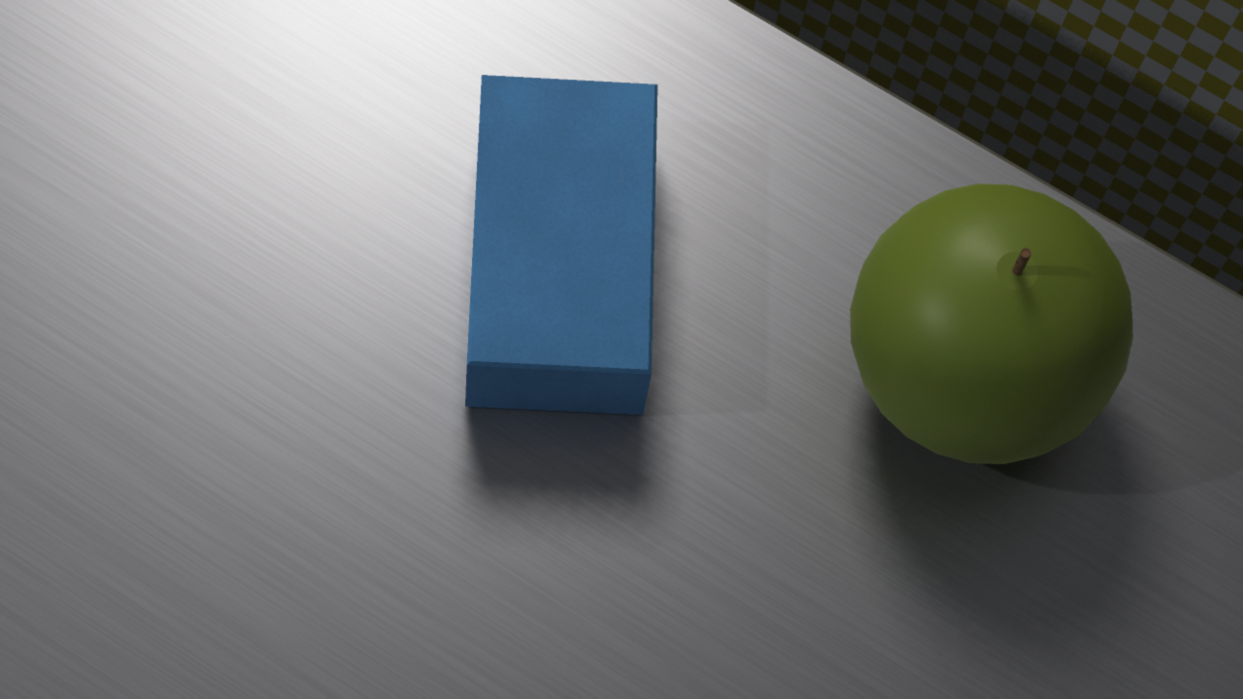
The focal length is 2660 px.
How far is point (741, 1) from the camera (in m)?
1.27
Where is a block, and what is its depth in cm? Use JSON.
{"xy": [563, 246], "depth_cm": 66.1}
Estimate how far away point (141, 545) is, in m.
0.66
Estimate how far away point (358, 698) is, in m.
0.64
